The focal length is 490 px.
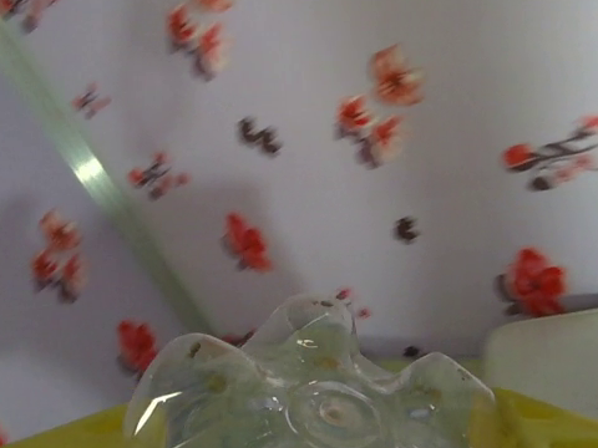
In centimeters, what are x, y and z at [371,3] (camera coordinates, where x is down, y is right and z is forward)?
(-22.9, 7.5, 50.2)

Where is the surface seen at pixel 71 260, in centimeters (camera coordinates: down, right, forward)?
(5.8, -36.1, 77.0)

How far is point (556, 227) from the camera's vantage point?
55.7 cm

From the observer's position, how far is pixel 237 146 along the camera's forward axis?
2.226ft

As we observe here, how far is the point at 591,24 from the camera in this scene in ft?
1.427

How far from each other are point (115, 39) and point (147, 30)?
5.9cm

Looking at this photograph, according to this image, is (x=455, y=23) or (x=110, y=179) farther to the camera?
(x=110, y=179)

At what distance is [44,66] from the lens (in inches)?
28.99

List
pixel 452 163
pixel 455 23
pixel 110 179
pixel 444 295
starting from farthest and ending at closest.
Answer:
pixel 110 179 → pixel 444 295 → pixel 452 163 → pixel 455 23

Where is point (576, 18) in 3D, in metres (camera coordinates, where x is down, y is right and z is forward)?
(-0.188, 0.253, 0.438)

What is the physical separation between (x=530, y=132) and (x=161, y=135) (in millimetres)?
498

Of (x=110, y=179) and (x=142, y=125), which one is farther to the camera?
(x=110, y=179)

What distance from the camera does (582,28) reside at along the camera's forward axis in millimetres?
440

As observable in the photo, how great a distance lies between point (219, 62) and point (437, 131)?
0.282 meters

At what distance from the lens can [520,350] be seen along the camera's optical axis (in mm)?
561

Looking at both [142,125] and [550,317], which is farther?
[142,125]

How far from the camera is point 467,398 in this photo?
0.084m

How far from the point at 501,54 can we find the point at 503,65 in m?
0.012

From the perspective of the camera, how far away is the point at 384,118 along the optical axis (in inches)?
22.40

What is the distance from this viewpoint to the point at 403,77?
21.01 inches

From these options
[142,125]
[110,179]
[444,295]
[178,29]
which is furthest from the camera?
[110,179]

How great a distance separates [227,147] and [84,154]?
0.275 m

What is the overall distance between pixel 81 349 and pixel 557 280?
0.698m
